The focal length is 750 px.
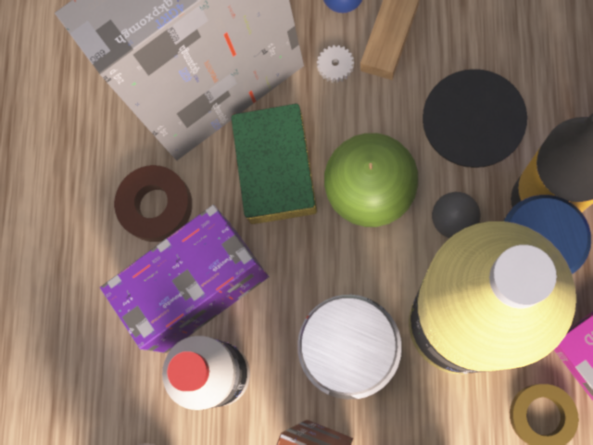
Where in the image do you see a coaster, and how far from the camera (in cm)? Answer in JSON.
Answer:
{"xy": [474, 118], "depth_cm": 70.9}

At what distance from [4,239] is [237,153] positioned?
249 mm

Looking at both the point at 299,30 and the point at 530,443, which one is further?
the point at 299,30

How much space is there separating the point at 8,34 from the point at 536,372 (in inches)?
24.31

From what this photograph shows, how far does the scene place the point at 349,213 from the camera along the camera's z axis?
0.651 metres

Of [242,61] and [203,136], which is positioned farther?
[203,136]

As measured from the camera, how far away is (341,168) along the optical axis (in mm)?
643

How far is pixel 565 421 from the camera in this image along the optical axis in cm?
63.1

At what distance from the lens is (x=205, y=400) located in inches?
23.39

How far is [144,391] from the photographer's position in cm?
69.2

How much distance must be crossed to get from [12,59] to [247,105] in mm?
255

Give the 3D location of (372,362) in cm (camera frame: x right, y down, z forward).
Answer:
(5.8, 10.7, 58.0)

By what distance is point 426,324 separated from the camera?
1.599ft

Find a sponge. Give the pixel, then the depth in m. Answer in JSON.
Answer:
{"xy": [273, 164], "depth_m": 0.688}

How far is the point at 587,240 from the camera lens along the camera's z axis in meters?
0.559

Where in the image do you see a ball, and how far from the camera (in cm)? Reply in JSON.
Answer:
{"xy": [455, 213], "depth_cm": 65.4}

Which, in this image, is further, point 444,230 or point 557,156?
point 444,230

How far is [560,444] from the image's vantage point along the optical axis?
628 millimetres

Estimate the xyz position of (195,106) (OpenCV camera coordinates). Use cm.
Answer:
(-8.9, -10.2, 66.3)

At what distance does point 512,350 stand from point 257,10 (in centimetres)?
33.2
